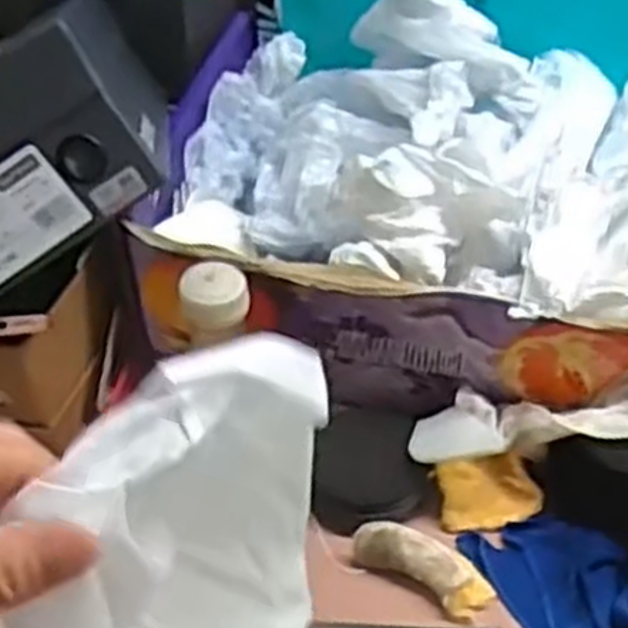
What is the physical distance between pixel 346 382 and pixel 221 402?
40.9cm

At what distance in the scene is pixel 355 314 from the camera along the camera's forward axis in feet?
2.344

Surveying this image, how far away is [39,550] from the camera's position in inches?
11.63

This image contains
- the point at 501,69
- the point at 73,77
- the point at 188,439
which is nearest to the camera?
the point at 188,439

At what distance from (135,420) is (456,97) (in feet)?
1.474

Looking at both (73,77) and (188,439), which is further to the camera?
(73,77)

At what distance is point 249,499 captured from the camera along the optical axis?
1.387 feet

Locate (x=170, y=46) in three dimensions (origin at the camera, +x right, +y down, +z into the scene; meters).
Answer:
(-0.109, -0.206, 0.863)

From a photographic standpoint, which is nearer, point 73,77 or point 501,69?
point 73,77

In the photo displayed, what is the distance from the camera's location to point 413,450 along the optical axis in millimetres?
695

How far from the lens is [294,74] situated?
906mm

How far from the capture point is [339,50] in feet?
3.016

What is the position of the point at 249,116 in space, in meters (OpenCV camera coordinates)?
(-0.047, -0.153, 0.851)

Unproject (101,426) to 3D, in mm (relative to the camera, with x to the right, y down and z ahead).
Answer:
(-67, 37, 334)

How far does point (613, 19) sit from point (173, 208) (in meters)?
0.372

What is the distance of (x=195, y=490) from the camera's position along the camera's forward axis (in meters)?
0.396

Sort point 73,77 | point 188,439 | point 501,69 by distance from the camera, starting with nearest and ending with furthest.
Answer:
point 188,439, point 73,77, point 501,69

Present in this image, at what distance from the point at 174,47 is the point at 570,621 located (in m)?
0.542

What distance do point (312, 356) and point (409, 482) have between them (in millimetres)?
319

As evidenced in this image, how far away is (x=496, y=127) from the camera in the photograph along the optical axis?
0.781 m

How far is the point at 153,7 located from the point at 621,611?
1.919 ft

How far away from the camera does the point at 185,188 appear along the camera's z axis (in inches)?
31.45
